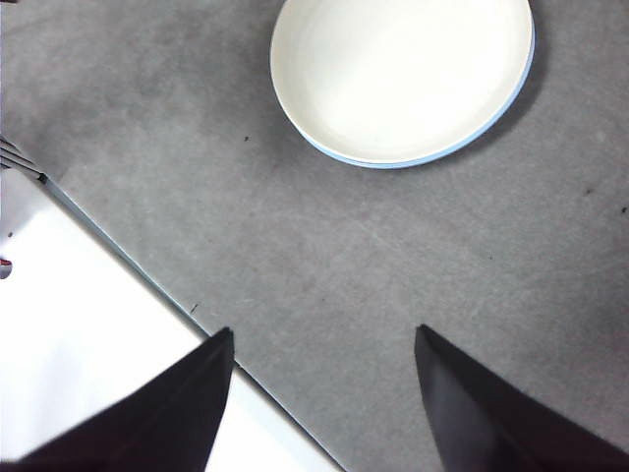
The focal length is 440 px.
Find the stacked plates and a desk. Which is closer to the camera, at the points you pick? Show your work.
Stacked plates: pixel (404, 74), depth ≈ 36.6 cm
Desk: pixel (147, 147), depth ≈ 43.8 cm
Depths: 36.6 < 43.8
Answer: stacked plates
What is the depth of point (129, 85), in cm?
46.8
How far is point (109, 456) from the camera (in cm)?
6.7
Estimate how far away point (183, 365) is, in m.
0.10
